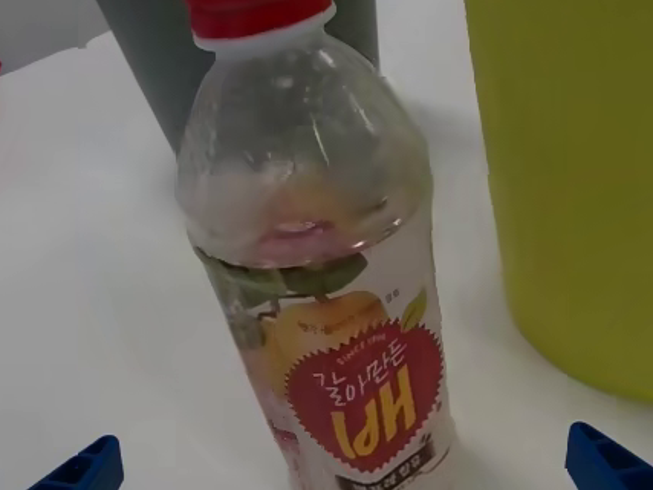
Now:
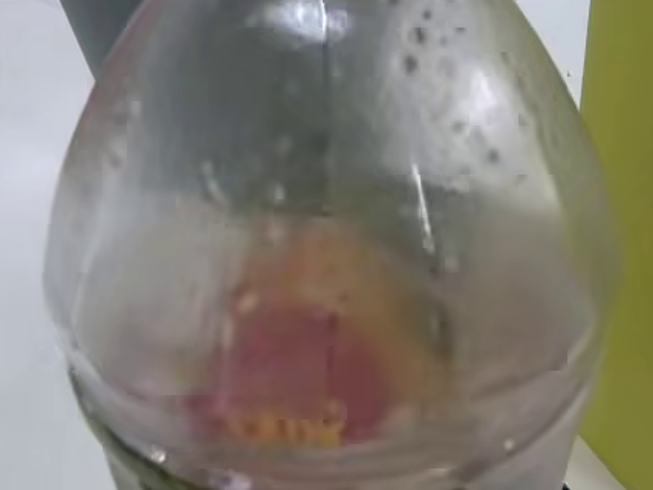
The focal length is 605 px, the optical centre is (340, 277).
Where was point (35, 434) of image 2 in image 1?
[129, 362]
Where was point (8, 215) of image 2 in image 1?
[93, 221]
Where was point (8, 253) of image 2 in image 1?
[96, 247]
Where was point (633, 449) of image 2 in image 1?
[550, 330]
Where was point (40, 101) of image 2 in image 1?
[108, 133]
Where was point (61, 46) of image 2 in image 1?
[121, 87]
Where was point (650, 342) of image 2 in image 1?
[534, 242]
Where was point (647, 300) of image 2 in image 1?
[525, 212]
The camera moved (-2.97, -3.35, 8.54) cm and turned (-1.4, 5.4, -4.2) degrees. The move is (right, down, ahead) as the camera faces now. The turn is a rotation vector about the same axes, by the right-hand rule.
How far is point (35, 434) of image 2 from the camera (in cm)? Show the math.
Same point in image 1: (129, 362)
Lens distortion: small
Corrected for the turn = (129, 362) rotated by (1.4, -5.4, 4.2) degrees = (58, 332)
Parallax in y = 332 - 434 = -102 px
Pixels from centre = 332 - 277 = 55 px
Depth = (focal length · move down - pixels from centre · move ahead) / parallax = (605 · (-3.35) - 55 · 8.54) / (-102) = (-2026.75 - 469.7) / (-102) = -2496.45 / (-102) = 24.5 cm
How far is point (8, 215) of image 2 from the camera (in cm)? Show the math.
Same point in image 1: (93, 221)
Lens distortion: small
Corrected for the turn = (93, 221) rotated by (1.4, -5.4, 4.2) degrees = (28, 182)
Parallax in y = 182 - 215 = -33 px
Pixels from centre = 182 - 277 = -95 px
Depth = (focal length · move down - pixels from centre · move ahead) / parallax = (605 · (-3.35) - (-95) · 8.54) / (-33) = (-2026.75 - (-811.3)) / (-33) = -1215.45 / (-33) = 36.8 cm
